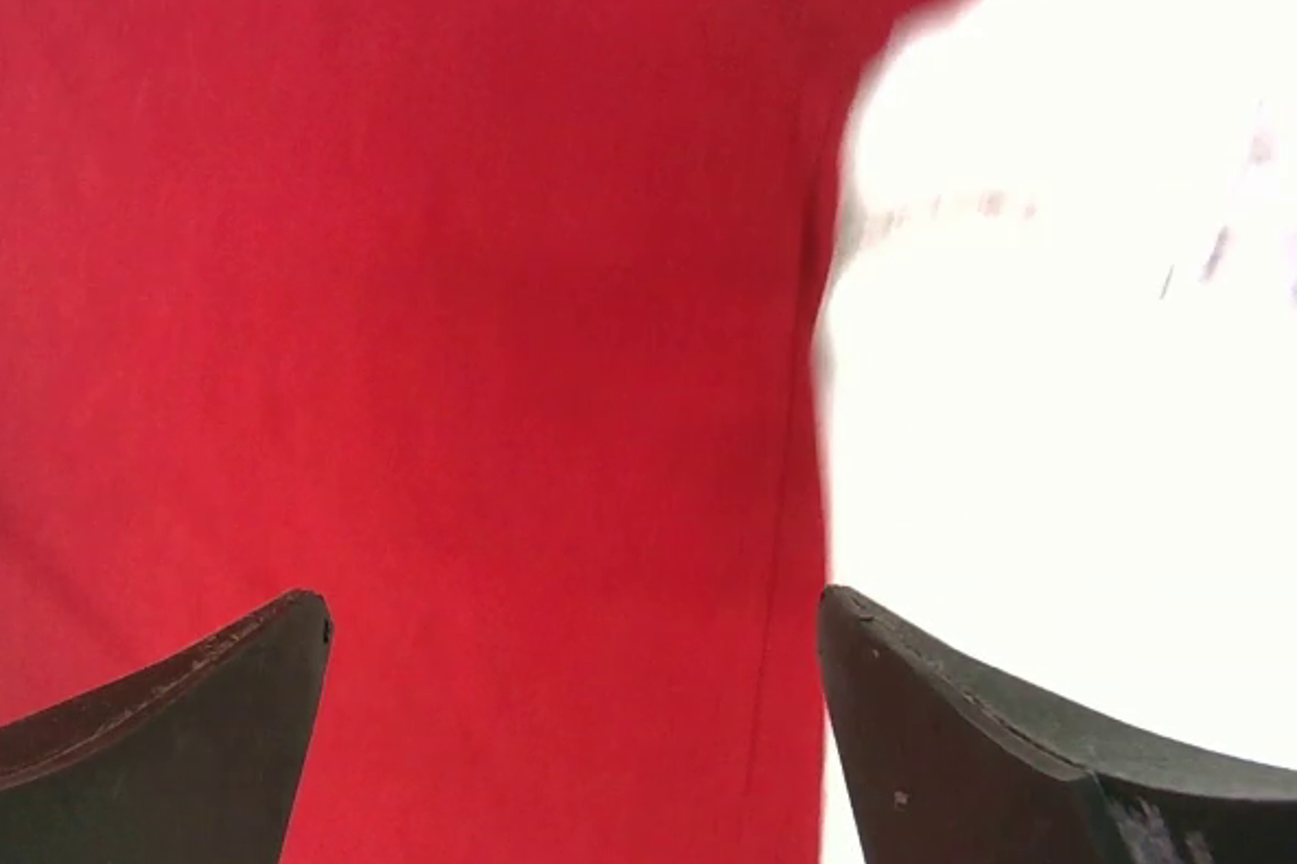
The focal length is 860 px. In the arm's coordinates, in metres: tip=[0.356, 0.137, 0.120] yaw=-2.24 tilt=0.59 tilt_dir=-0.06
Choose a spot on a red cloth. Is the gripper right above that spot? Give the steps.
Red cloth: at (381, 289)
Spot straight below the gripper: (712, 433)
Gap right in the image ≈ -0.101 m
Gap up in the image ≈ 0.035 m
Image right, in the arm's axes = (cos(yaw), sin(yaw)) = (cos(-2.24), sin(-2.24)) = (-0.620, -0.784)
Image up, in the arm's axes = (-sin(yaw), cos(yaw)) = (0.784, -0.620)
Move = gap right × image right + gap up × image up = -0.101 × (-0.620, -0.784) + 0.035 × (0.784, -0.620) = (0.090, 0.057) m
Goal = tip + move = (0.356, 0.137) + (0.090, 0.057) = (0.446, 0.194) m
Distance to move = √(0.090² + 0.057²) = 0.107 m
Lined up (within 0.02 m)? 0.107 ≥ 0.02, so no
